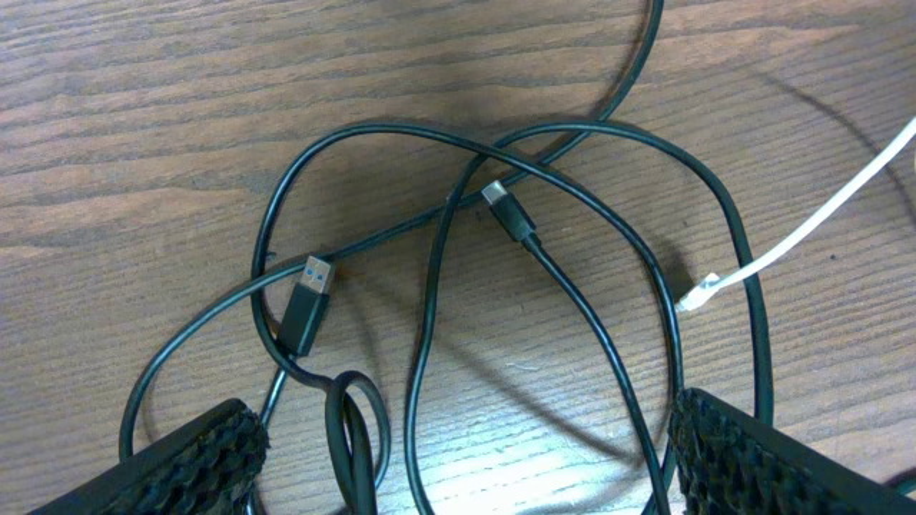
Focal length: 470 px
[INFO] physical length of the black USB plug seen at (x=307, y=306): 38 millimeters
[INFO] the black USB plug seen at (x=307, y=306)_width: 15 millimeters
